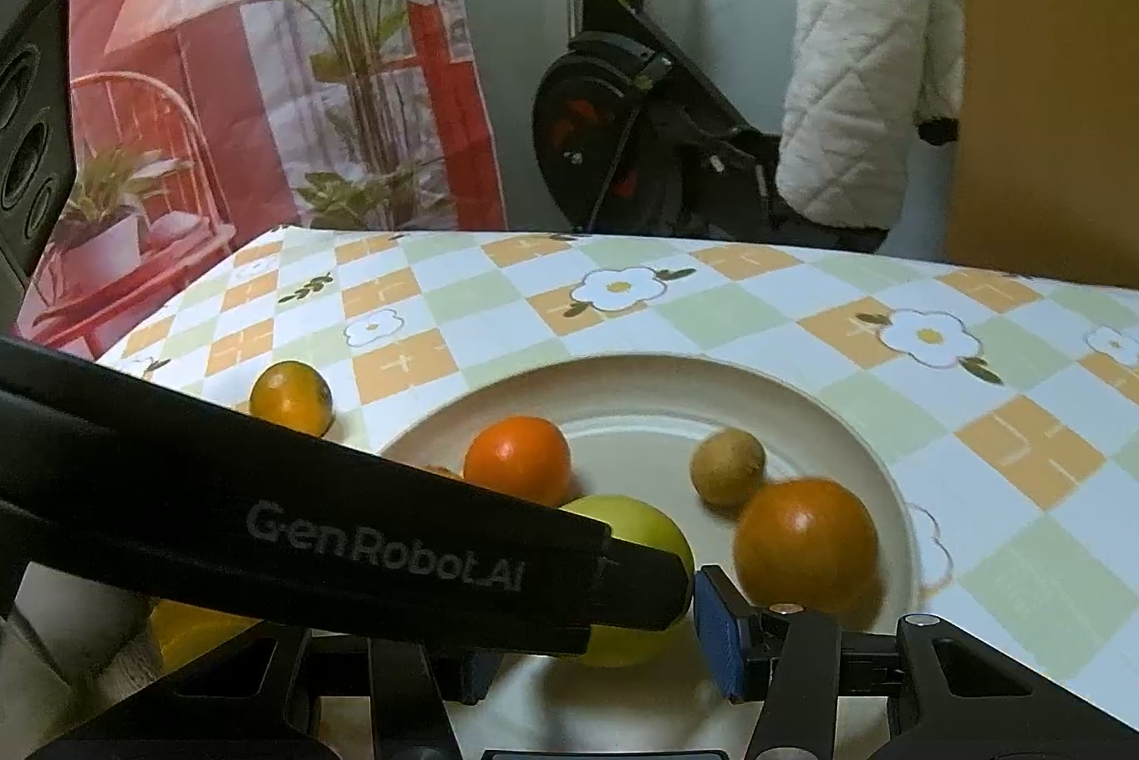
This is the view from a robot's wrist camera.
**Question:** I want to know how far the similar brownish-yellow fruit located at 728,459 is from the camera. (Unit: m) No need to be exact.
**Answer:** Estimated at 0.21 m.

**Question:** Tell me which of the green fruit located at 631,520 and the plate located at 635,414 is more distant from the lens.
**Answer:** My answer is the plate.

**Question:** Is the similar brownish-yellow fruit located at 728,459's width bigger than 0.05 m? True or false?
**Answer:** False

